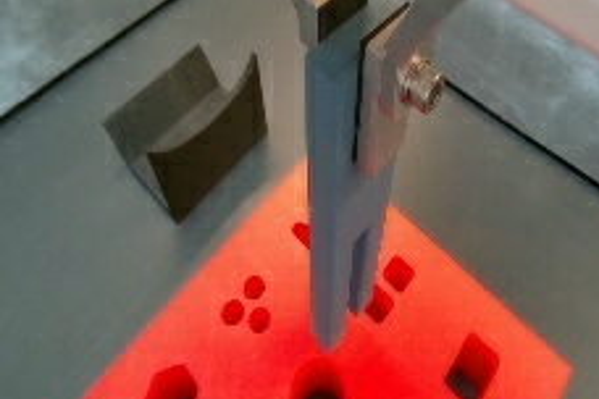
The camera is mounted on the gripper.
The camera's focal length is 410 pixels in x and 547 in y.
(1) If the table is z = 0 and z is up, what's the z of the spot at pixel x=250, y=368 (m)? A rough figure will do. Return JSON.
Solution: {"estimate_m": 0.05}
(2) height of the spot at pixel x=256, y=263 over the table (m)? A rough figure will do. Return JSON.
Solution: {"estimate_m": 0.05}
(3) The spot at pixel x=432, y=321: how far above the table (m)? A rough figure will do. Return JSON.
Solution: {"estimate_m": 0.05}
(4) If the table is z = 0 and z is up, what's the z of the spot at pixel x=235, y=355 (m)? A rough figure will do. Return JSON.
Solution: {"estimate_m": 0.05}
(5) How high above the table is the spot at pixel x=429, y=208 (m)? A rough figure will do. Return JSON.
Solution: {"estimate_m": 0.00}
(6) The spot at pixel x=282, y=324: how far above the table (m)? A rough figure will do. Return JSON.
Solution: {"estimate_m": 0.05}
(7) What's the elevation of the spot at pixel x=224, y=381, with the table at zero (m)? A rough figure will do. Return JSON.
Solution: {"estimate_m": 0.05}
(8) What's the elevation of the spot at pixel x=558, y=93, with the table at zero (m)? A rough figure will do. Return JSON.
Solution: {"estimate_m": 0.04}
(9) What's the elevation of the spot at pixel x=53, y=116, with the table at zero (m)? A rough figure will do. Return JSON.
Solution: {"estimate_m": 0.00}
